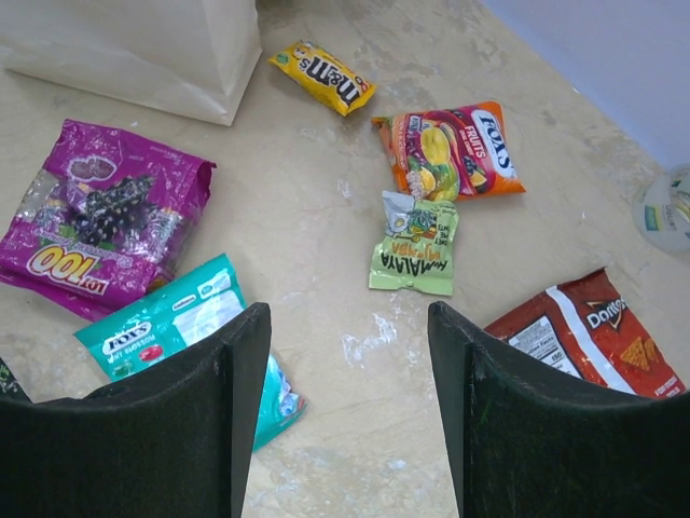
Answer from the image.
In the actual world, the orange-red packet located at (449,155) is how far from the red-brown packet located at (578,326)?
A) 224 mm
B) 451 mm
A
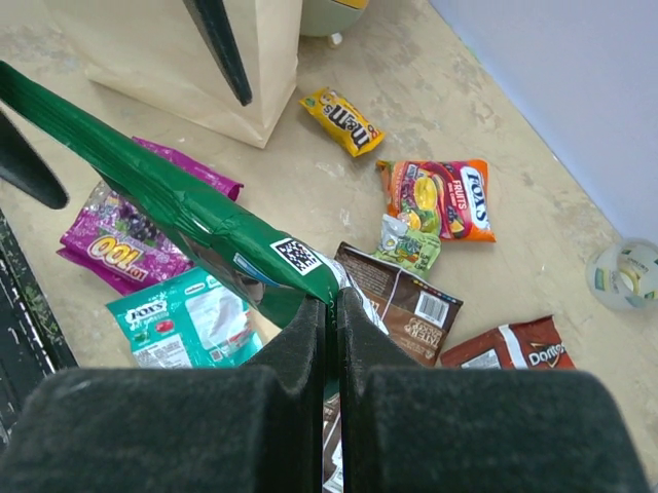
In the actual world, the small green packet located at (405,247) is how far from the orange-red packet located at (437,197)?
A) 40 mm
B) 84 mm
B
